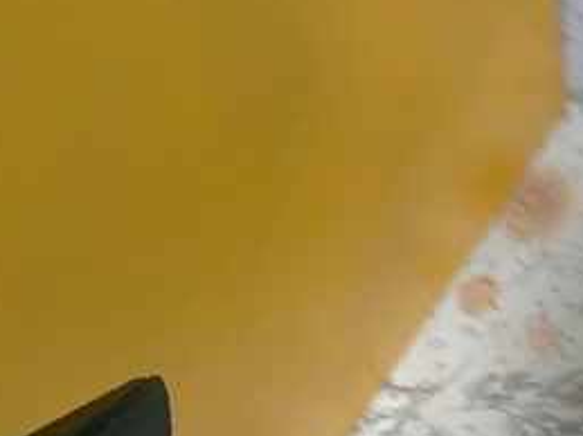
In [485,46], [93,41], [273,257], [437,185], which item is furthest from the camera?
[437,185]

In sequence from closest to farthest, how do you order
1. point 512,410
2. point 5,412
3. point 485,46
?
point 5,412
point 485,46
point 512,410

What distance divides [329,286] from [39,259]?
144mm

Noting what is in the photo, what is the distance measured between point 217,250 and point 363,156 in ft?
0.215

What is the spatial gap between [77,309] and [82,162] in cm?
4.1

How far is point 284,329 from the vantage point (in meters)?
0.313

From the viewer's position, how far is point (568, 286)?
1.369 feet

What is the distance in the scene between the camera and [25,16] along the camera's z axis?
0.162m

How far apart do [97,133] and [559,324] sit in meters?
0.287

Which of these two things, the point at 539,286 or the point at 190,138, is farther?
the point at 539,286

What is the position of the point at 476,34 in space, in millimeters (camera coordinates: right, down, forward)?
(65, -65, 310)

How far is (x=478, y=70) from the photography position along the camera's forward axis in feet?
1.079

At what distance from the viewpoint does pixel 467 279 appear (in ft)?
1.430

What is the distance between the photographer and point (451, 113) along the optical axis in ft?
1.080

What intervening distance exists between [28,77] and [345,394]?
263 mm

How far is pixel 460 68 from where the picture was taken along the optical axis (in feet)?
1.032

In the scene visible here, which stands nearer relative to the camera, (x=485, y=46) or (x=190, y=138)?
(x=190, y=138)

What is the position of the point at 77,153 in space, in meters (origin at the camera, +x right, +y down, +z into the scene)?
(-0.043, -0.013, 0.189)

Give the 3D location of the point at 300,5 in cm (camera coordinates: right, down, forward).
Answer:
(0.3, -5.2, 22.2)

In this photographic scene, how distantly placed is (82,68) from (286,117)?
2.97 inches

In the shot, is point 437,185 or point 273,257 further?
point 437,185

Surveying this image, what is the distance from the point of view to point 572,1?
465 mm

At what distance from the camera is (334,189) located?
286 mm
